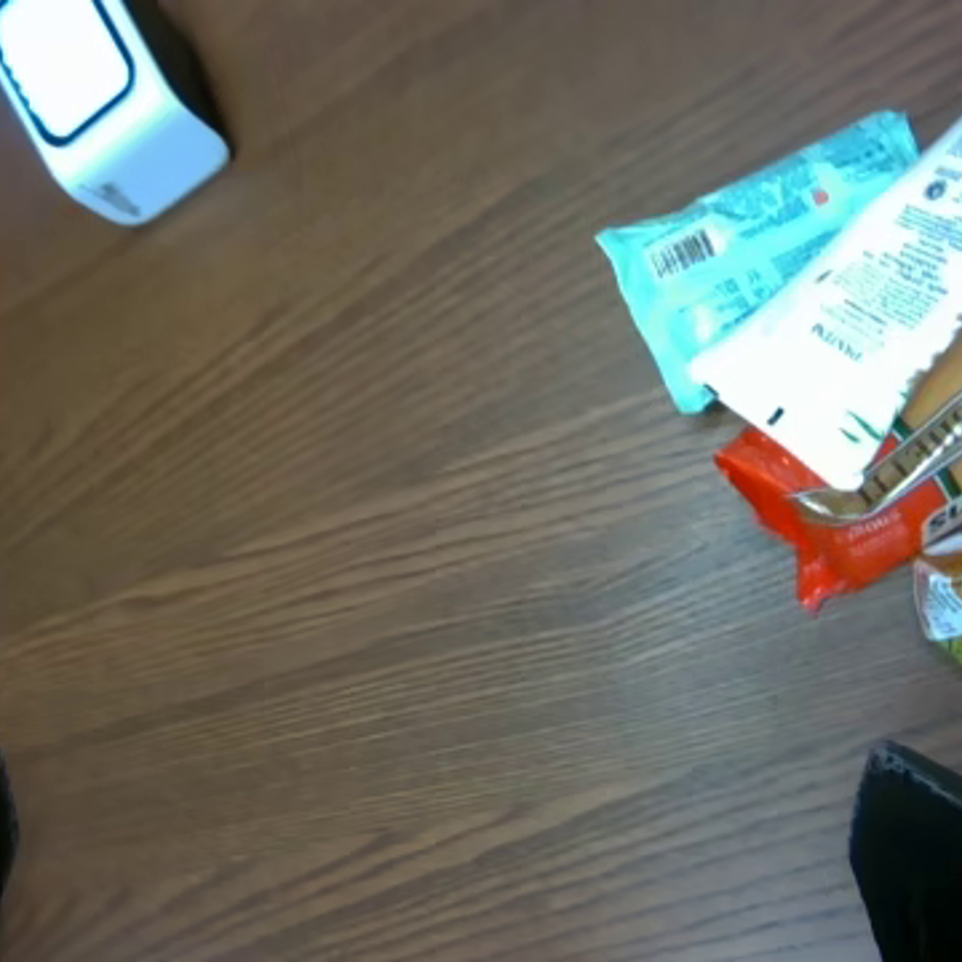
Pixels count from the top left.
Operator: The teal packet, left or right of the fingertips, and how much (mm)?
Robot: right by 110 mm
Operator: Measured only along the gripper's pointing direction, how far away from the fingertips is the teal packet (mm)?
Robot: 281 mm
